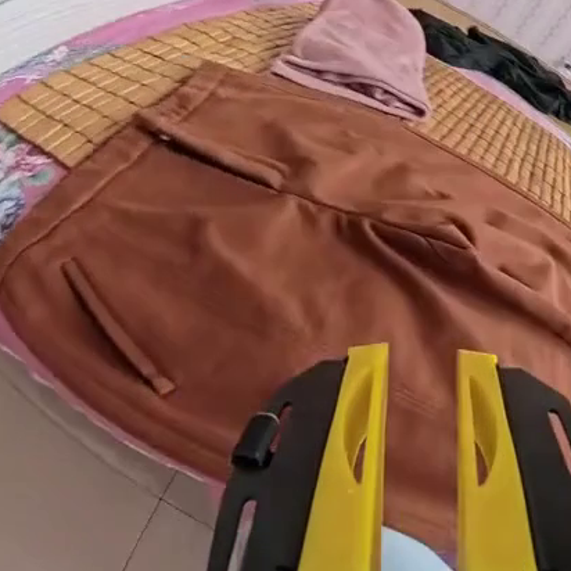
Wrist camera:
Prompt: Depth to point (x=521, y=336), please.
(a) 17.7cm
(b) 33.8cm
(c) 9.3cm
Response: b

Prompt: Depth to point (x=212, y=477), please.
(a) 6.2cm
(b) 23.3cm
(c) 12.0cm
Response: b

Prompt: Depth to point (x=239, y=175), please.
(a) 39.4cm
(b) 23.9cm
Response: a

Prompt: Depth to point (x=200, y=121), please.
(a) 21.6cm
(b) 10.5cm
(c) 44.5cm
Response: c

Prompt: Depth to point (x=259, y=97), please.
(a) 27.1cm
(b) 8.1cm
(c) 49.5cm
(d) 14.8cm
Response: c

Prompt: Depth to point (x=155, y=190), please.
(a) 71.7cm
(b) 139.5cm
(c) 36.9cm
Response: c

